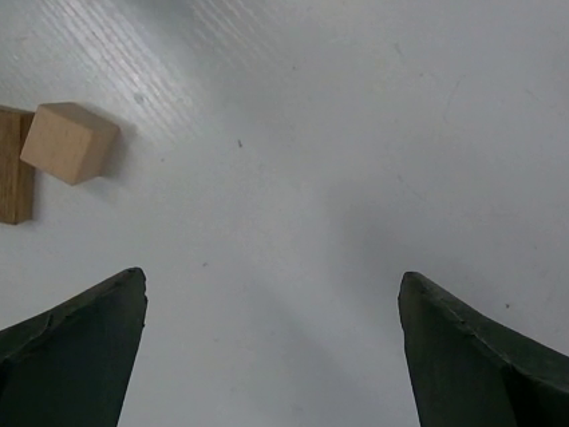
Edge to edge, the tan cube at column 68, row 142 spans 3.8 centimetres.
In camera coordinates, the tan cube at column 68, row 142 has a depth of 24.8 centimetres.
